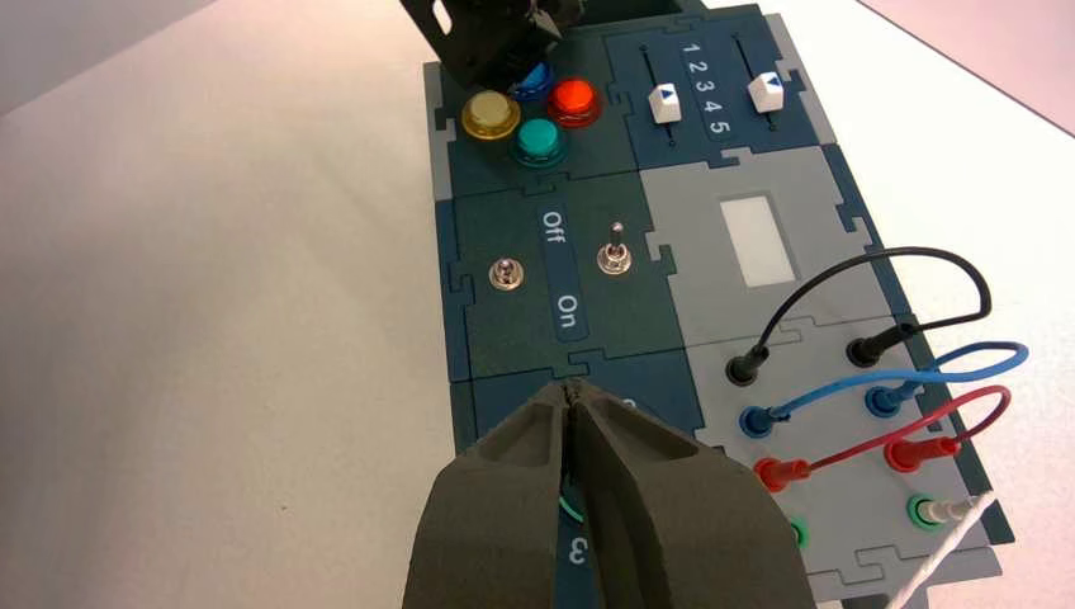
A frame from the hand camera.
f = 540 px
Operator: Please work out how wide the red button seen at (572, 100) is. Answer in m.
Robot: 0.029 m
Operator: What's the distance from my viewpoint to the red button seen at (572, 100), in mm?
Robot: 297 mm
